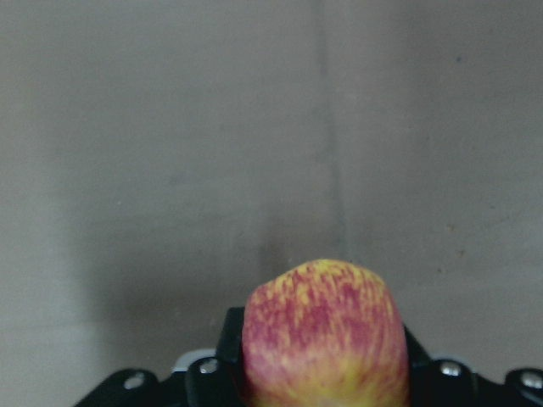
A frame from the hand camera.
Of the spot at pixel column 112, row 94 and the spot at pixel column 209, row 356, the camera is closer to the spot at pixel column 209, row 356.
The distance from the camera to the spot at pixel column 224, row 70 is eighteen centimetres.
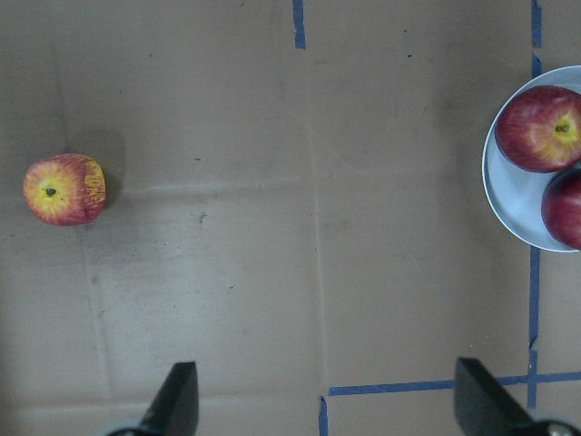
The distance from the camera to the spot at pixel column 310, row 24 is forty-two centimetres.
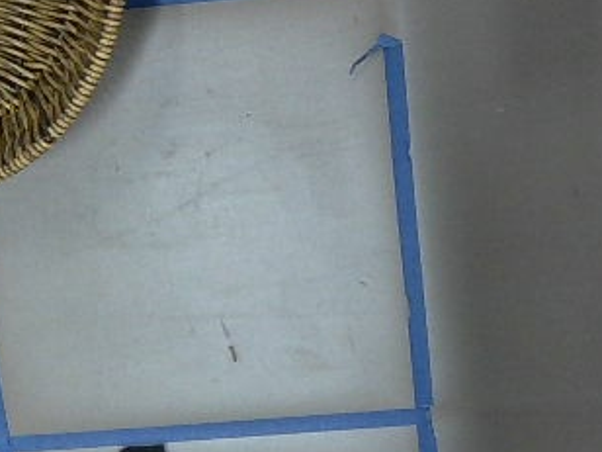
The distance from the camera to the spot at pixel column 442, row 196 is forty-six centimetres.
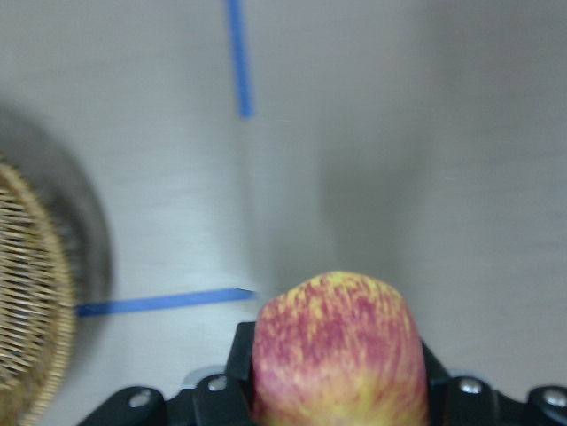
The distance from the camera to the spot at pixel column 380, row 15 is twenty-four centimetres.
